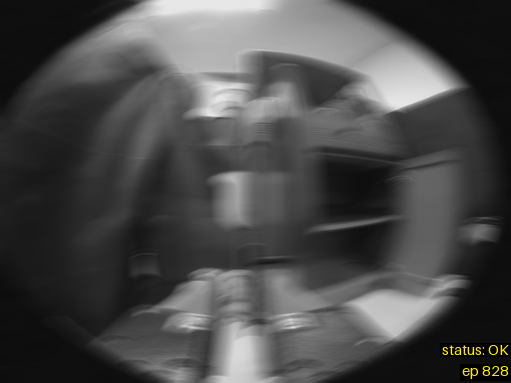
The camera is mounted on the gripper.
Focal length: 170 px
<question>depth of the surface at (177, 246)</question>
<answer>64.7 centimeters</answer>
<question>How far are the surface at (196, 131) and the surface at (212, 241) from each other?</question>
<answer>58.1 centimeters</answer>
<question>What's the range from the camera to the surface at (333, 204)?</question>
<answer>77.2 centimeters</answer>
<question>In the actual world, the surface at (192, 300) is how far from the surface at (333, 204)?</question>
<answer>81.1 centimeters</answer>
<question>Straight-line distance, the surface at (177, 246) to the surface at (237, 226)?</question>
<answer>29.1 centimeters</answer>
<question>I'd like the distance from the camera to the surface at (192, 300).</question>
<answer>7.9 centimeters</answer>
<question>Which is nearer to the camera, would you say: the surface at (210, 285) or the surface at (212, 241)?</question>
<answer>the surface at (210, 285)</answer>
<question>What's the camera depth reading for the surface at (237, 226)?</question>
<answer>74.4 centimeters</answer>
